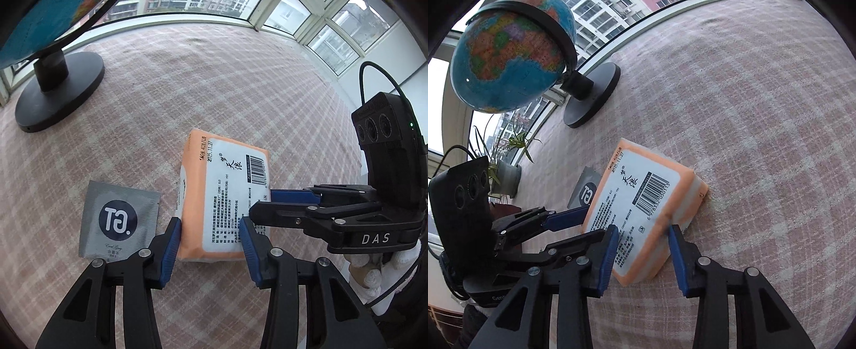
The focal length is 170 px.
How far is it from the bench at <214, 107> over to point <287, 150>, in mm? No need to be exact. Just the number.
132
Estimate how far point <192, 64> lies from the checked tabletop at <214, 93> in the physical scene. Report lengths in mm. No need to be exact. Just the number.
81
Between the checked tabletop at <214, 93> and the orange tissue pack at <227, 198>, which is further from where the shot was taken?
checked tabletop
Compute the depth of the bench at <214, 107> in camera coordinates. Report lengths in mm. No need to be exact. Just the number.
218
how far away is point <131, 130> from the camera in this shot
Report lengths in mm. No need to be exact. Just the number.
165
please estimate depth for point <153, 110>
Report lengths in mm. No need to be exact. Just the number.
183
